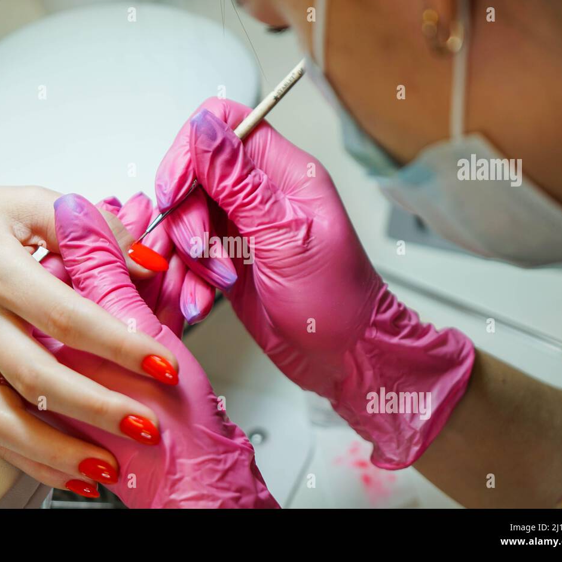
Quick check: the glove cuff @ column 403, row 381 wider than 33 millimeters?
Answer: Yes.
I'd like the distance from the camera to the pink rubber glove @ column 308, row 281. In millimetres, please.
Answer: Approx. 350 millimeters.
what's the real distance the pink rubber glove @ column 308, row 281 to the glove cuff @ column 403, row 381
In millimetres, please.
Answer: Approx. 68 millimeters.
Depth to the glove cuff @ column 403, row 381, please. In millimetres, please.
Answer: Approx. 368 millimeters.
